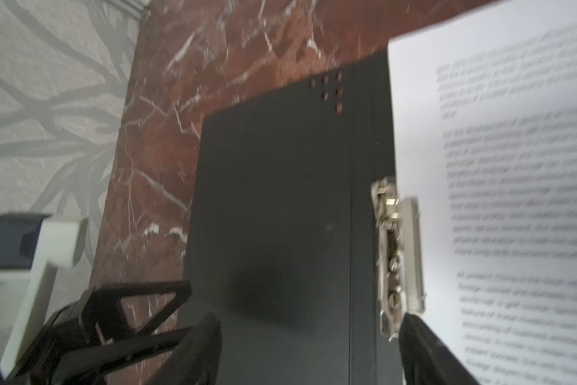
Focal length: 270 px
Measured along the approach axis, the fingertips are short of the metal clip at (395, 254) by 8.1 cm.
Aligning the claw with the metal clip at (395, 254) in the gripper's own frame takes 6.2 cm to the right and 4.4 cm down.
